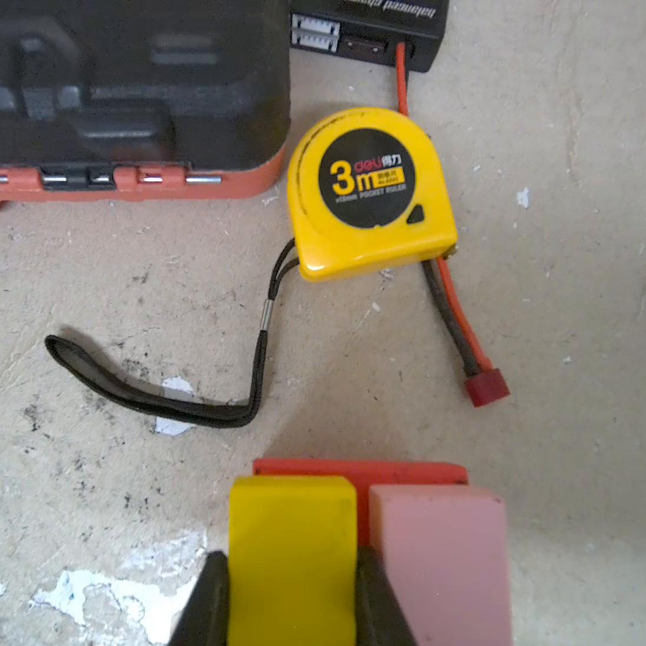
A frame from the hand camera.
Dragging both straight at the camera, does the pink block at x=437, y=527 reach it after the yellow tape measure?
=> No.
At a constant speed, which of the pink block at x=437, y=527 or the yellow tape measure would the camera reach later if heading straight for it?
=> The yellow tape measure.
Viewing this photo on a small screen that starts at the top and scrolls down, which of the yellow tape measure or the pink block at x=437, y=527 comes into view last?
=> The pink block.
